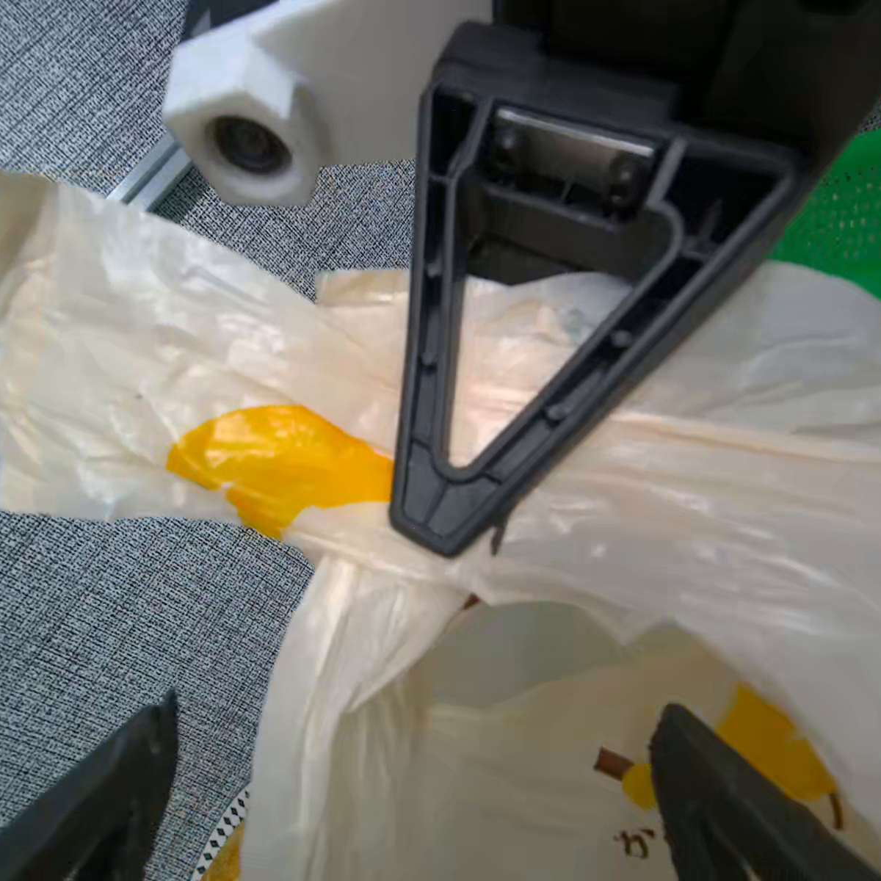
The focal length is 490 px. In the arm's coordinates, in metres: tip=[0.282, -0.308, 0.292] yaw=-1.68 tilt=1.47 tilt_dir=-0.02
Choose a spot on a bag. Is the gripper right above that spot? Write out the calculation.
Bag: at (804, 545)
Going straight down, the gripper lands at: (402, 727)
Gap right in the picture ≈ 0.074 m
Gap up in the picture ≈ 0.010 m
Picture right, in the arm's axes = (cos(yaw), sin(yaw)) = (cos(-1.68), sin(-1.68)) = (-0.109, -0.994)
Picture up, in the arm's axes = (-sin(yaw), cos(yaw)) = (0.994, -0.109)
Move = gap right · picture right + gap up · picture up = 0.074 · (-0.109, -0.994) + 0.010 · (0.994, -0.109) = (0.002, -0.075) m
Goal = tip + move = (0.282, -0.308) + (0.002, -0.075) = (0.284, -0.383) m
Length of the move = √(0.002² + (-0.075)²) = 0.075 m
Lined up (within 0.02 m)? 0.075 ≥ 0.02, so no
